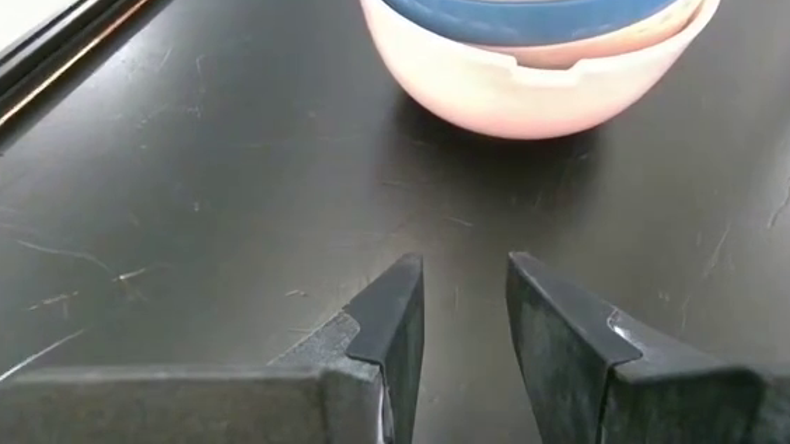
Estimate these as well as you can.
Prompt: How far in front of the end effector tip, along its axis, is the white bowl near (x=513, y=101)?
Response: About 10.0 cm along the axis.

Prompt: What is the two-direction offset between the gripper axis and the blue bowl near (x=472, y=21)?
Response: Just 0.9 cm right and 5.9 cm up.

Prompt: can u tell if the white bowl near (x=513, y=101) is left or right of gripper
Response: It's right for the white bowl near (x=513, y=101).

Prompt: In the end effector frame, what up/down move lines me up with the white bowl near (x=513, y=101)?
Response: Estimate: 2.7 cm up.

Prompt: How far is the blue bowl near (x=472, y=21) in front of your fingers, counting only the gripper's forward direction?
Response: Approx. 9.0 cm.

